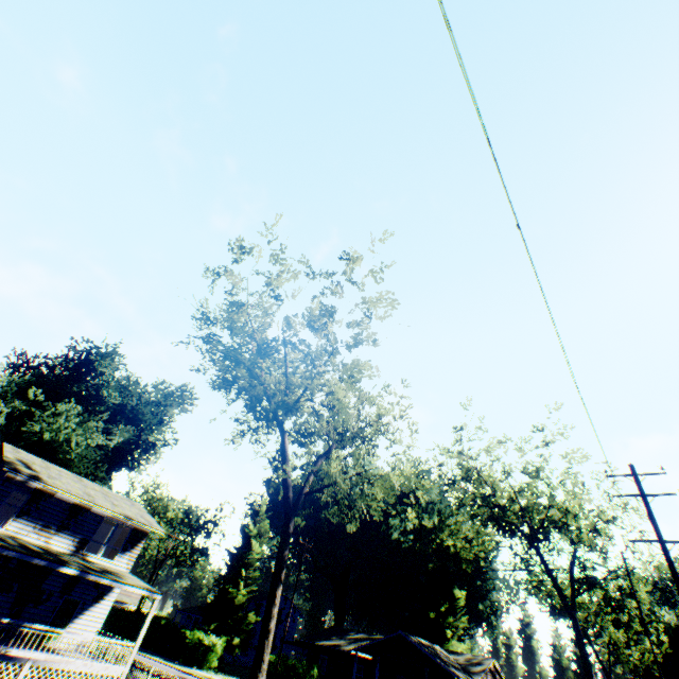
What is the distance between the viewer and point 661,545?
12.7 meters

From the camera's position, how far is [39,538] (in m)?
20.9

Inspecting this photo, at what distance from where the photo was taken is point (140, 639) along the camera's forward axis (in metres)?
19.6

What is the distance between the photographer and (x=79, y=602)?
854 inches

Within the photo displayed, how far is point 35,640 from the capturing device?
64.5 feet

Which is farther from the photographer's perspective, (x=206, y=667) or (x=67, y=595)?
(x=206, y=667)

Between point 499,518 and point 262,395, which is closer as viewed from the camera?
point 262,395

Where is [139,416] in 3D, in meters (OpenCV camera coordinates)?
(-25.27, 9.72, 42.91)

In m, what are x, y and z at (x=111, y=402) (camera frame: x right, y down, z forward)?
(-30.12, 8.36, 44.94)

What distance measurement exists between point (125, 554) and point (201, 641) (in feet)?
72.5

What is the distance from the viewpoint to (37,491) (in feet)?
70.3

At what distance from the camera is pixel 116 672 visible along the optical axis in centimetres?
1844

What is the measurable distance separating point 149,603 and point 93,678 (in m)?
69.6

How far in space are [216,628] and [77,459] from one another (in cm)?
2680

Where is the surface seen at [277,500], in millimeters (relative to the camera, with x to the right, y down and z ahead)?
(-12008, 31099, 65688)

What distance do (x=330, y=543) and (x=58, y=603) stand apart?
45.3 m

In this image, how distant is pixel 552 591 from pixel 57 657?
5684 cm

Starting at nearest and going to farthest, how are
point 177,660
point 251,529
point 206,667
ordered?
1. point 206,667
2. point 177,660
3. point 251,529

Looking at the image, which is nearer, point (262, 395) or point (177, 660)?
point (262, 395)

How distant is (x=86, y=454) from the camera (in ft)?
121

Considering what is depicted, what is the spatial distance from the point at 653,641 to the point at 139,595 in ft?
307

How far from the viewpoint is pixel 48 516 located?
2153cm

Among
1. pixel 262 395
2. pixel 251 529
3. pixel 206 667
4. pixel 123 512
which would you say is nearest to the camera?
pixel 262 395
